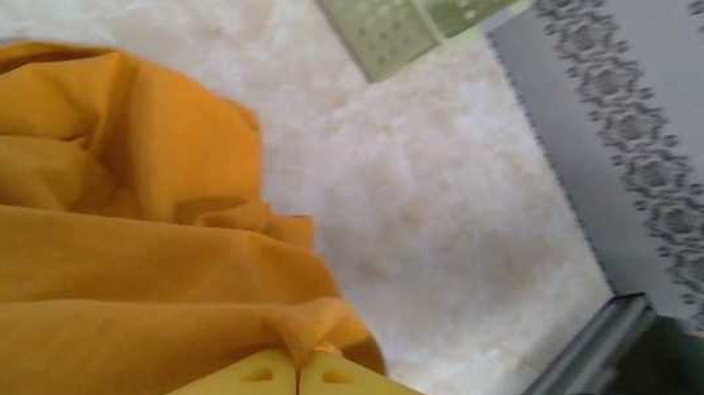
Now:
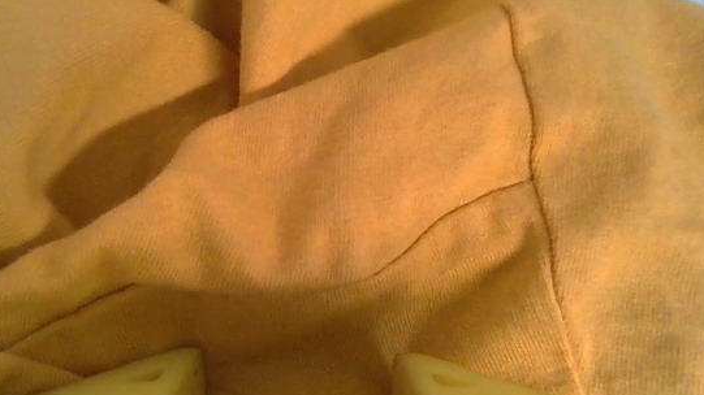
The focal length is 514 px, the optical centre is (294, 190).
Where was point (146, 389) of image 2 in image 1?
on the gripper
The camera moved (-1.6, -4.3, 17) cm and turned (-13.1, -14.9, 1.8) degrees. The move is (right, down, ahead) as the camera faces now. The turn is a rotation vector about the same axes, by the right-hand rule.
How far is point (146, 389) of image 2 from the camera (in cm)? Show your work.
Same point in image 1: it moves with the camera, so can't triangulate
Depth by eye ≈ 7.5 cm
